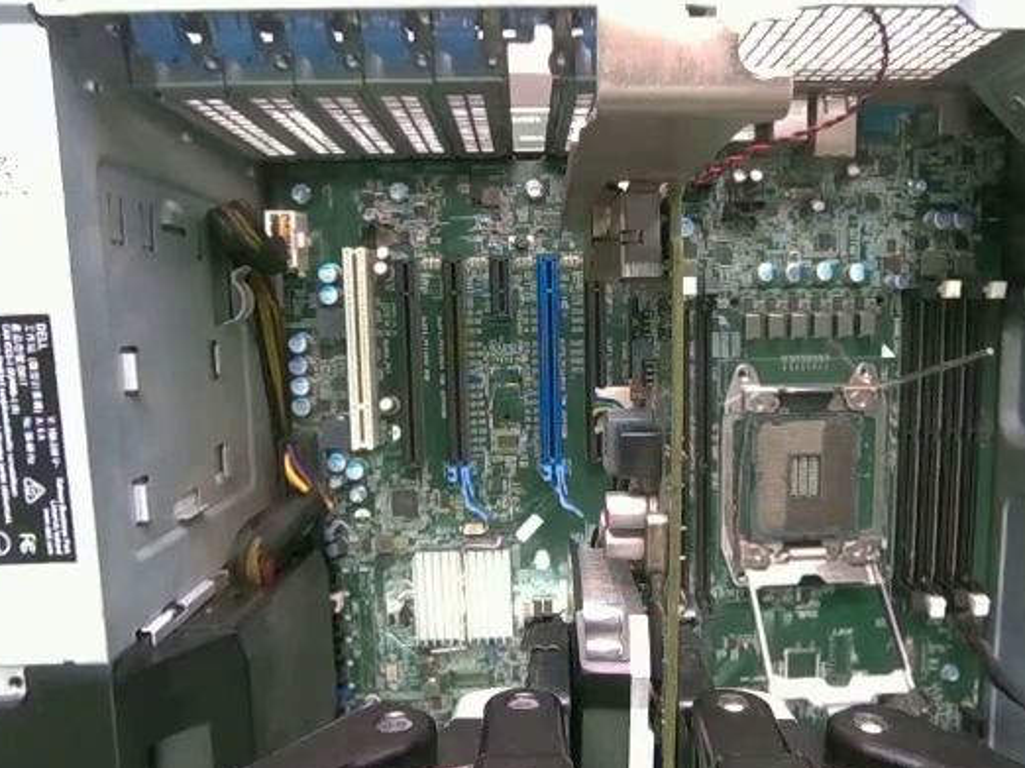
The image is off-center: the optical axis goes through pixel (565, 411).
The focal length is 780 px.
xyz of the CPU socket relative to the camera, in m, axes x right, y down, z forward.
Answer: (0.107, 0.016, 0.351)
